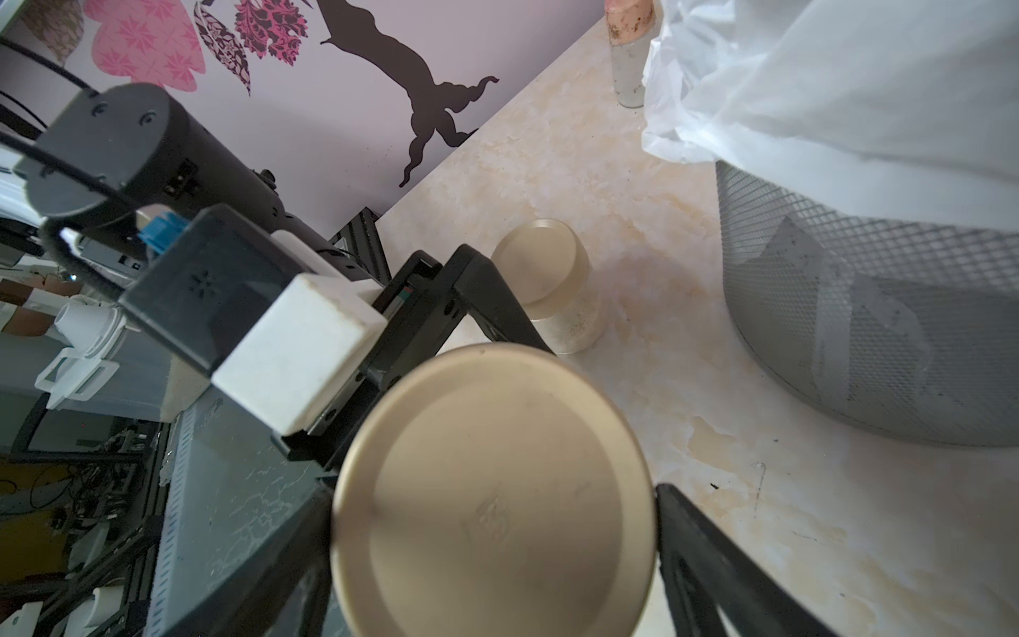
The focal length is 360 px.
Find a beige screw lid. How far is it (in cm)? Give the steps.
Location: (484, 420)
Edges: (335, 489), (653, 489)
Size in pixels = 653 − 335 = 318 px
True size ≈ 7.8 cm
Distance from the camera = focal length × true size / size in pixels = 360 × 7.8 / 318 = 8.8 cm
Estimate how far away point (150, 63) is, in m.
0.461
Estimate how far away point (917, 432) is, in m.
0.216
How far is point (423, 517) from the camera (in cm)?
8.9
